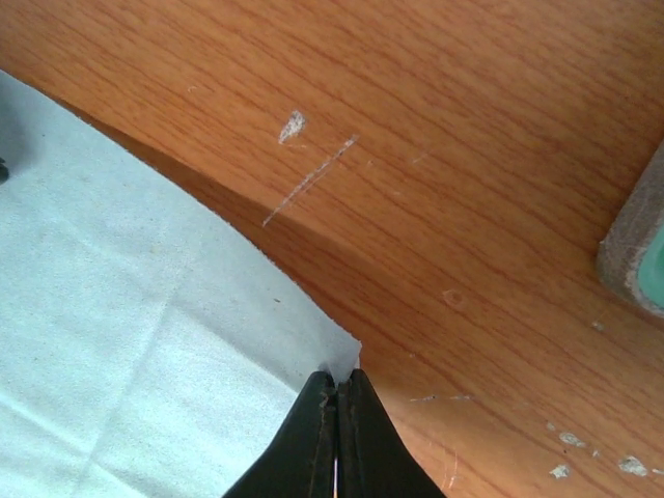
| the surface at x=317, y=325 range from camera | 0.101 m |
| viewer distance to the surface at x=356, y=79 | 0.090 m |
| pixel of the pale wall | No pale wall visible |
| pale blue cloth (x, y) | x=125, y=342 |
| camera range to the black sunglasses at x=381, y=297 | Not in the image |
